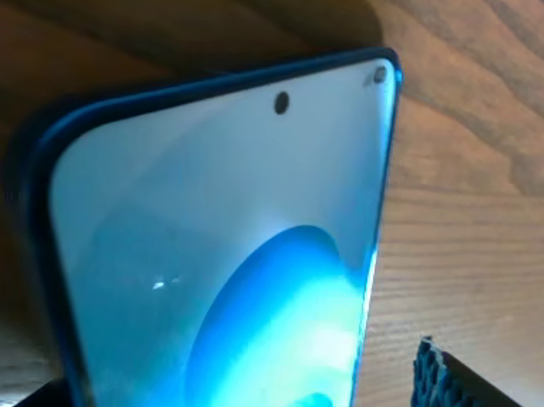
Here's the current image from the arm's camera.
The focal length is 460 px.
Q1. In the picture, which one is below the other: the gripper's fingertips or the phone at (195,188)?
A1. the gripper's fingertips

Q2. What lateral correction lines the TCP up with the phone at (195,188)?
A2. 1.1 cm to the left

